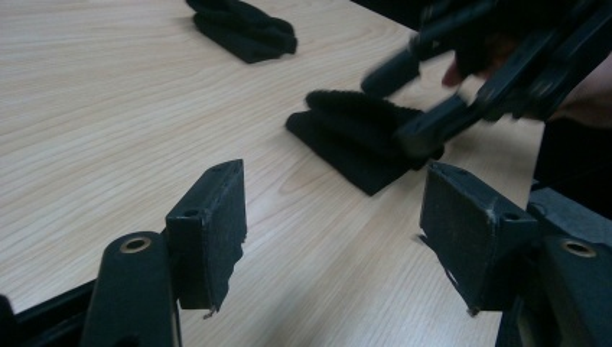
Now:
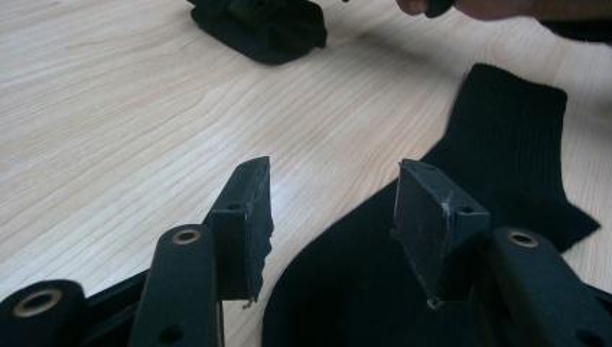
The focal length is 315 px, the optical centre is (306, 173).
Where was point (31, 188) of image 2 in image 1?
[61, 105]
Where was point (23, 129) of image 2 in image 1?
[56, 71]
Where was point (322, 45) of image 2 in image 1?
[293, 52]
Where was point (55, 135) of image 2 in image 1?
[81, 77]
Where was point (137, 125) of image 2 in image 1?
[146, 80]
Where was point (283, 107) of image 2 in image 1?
[261, 85]
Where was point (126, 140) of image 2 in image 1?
[137, 88]
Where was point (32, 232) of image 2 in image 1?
[61, 129]
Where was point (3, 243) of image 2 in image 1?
[39, 133]
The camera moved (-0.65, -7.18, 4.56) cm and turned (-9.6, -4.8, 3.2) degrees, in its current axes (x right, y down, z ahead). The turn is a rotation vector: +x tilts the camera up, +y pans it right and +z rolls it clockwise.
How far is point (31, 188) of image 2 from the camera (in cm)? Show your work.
In image 1: (61, 105)
Lens distortion: small
Without the rotation = (61, 105) rotated by (9.6, 4.8, -3.2) degrees = (86, 66)
Disparity in y = 66 - 188 = -122 px
Pixels from centre = 66 - 173 = -107 px
Depth = (focal length * move down - pixels from centre * move ahead) / disparity = (315 * (-7.18) - (-107) * 4.56) / (-122) = (-2261.7 - (-487.92)) / (-122) = -1773.78 / (-122) = 14.5 cm
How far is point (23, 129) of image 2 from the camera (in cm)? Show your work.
In image 1: (56, 71)
Lens distortion: small
Without the rotation = (56, 71) rotated by (9.6, 4.8, -3.2) degrees = (75, 31)
Disparity in y = 31 - 129 = -98 px
Pixels from centre = 31 - 173 = -142 px
Depth = (focal length * move down - pixels from centre * move ahead) / disparity = (315 * (-7.18) - (-142) * 4.56) / (-98) = (-2261.7 - (-647.52)) / (-98) = -1614.18 / (-98) = 16.5 cm
